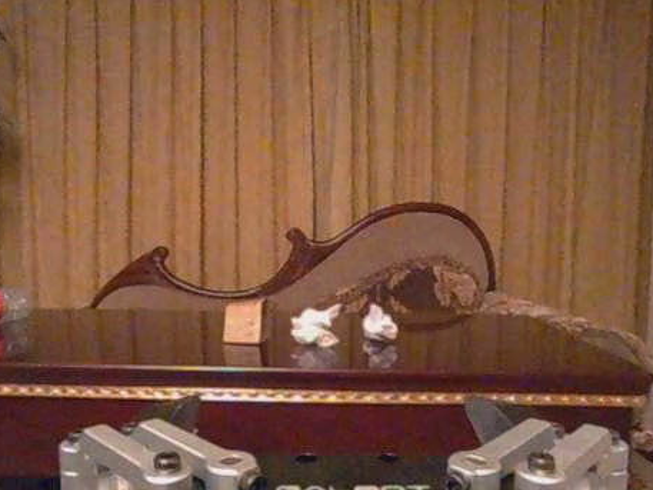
Which is more close to camera, point (367, 383) or point (306, 92)?
Point (367, 383)
Pick the farther one: point (579, 397) or point (106, 236).
Point (106, 236)
I need the actual distance from point (106, 236) to point (90, 193), not the on-screen one. Give it in centimetres. Roughly is fine.
Around 23 cm
At what distance from the camera does point (35, 272) appear, in centimetres? Roughly is fine.
Around 279 cm
